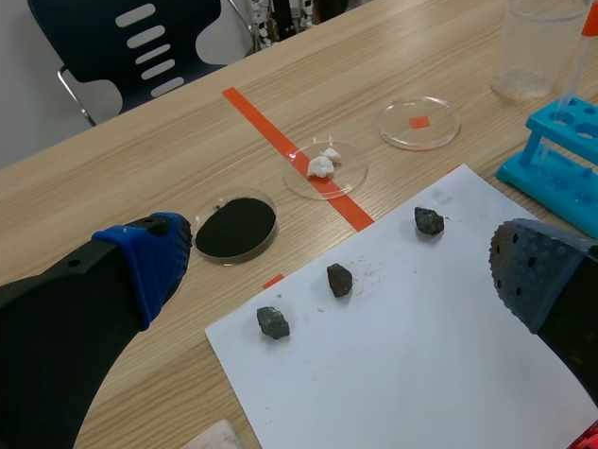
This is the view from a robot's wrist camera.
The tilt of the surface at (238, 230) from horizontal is 3°.
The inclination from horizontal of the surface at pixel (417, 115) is 1°.
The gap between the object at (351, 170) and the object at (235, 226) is 1.0 in.
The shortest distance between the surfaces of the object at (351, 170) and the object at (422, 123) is 1.4 in.
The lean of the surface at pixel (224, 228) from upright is 87°.
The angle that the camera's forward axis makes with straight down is 39°.
